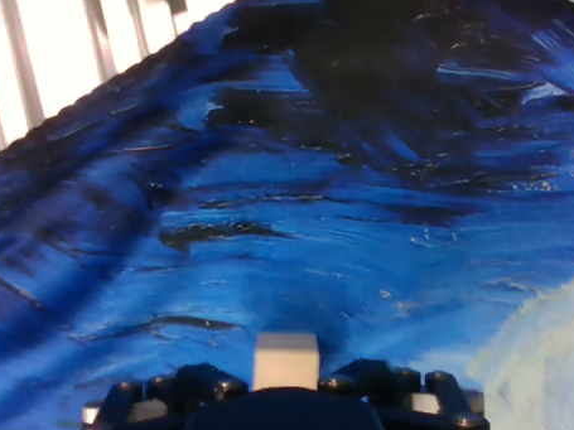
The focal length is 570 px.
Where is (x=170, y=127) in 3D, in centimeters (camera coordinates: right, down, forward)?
(-5.7, -4.3, 28.0)

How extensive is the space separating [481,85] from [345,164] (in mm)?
77

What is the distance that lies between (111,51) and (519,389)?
0.266 metres

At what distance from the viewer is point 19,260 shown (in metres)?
0.286

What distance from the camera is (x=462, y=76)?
27.9cm

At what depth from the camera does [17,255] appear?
285mm

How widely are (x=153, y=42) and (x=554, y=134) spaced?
0.203 m

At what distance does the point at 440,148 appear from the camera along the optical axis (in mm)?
282

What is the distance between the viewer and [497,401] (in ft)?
0.963

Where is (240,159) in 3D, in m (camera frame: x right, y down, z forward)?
(-0.023, -0.027, 0.281)

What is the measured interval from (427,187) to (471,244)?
0.120 feet

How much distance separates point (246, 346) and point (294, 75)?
138 millimetres

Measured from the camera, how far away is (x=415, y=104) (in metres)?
0.280

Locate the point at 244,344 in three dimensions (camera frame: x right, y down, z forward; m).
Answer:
(-0.022, 0.066, 0.290)

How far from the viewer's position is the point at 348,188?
283 mm

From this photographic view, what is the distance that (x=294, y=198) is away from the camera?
28.4 cm

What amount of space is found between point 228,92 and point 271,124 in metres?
0.026

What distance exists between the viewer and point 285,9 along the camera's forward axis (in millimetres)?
272
